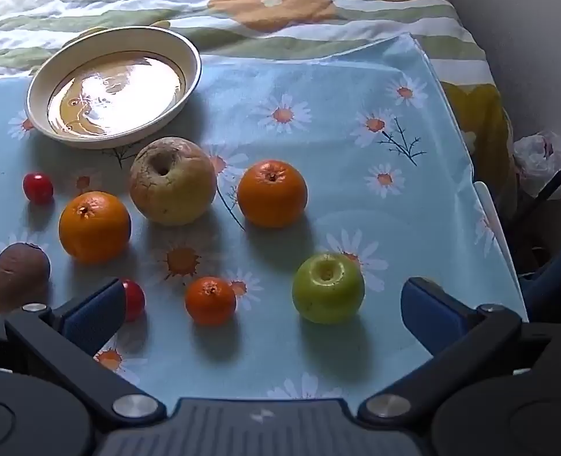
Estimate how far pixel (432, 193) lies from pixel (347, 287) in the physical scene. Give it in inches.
6.3 inches
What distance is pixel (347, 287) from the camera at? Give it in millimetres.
291 millimetres
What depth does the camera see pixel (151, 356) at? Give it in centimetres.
30.0 centimetres
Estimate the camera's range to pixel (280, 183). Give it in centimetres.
33.9 centimetres
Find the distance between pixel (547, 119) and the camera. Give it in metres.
0.826 metres
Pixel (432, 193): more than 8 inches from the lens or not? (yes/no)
Yes
